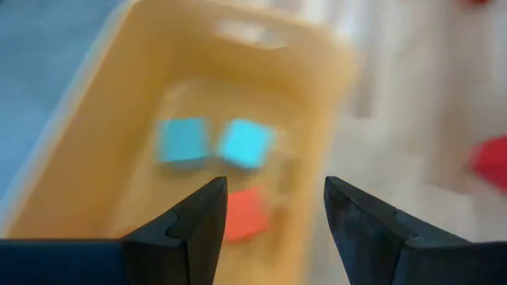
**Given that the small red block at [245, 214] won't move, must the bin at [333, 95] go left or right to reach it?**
left

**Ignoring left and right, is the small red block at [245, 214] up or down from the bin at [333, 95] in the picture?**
down

